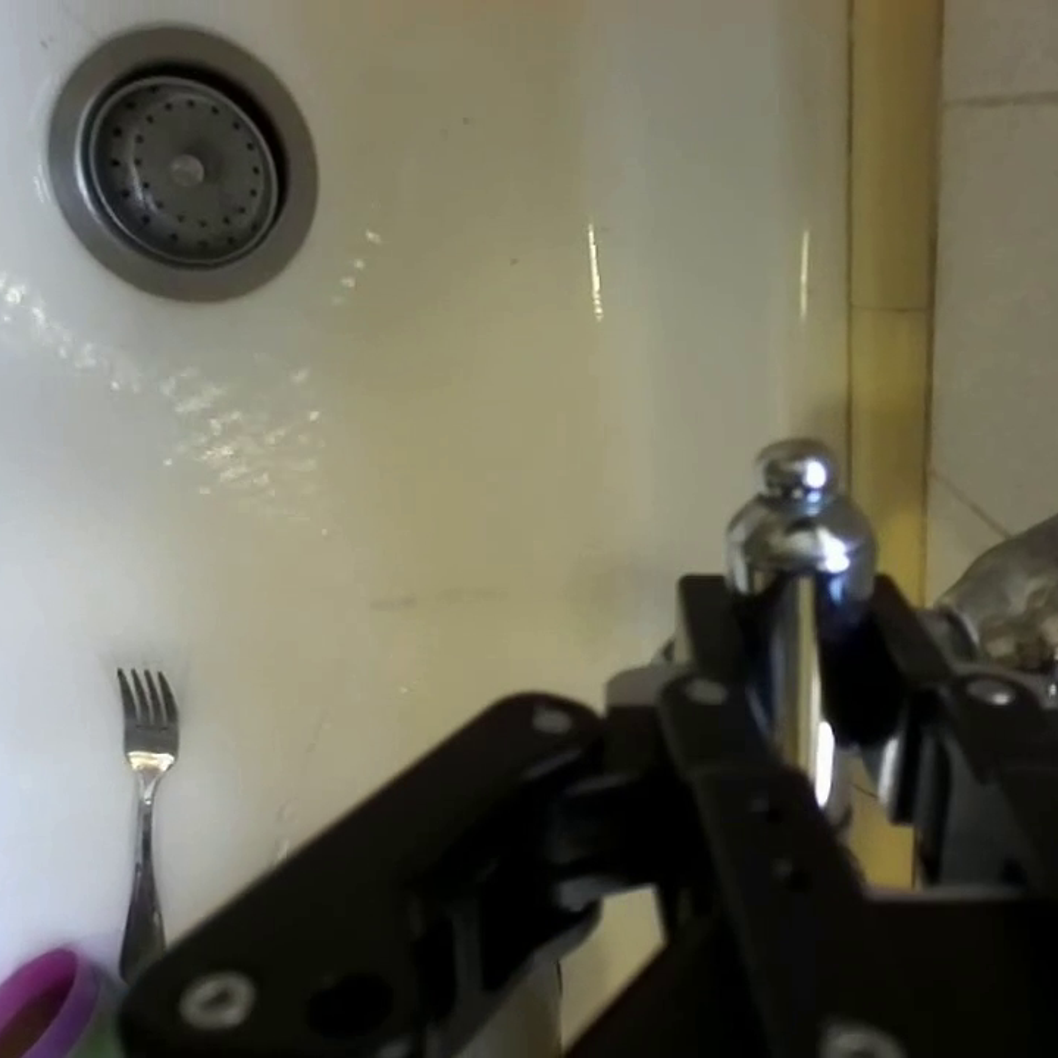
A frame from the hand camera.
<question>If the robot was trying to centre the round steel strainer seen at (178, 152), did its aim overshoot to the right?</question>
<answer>yes</answer>
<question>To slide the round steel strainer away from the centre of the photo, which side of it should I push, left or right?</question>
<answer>right</answer>
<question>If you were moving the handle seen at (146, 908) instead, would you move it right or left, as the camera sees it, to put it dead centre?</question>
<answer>right</answer>
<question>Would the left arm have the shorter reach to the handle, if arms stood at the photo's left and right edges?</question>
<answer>yes</answer>
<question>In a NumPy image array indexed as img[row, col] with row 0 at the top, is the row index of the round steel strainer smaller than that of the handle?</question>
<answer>yes</answer>
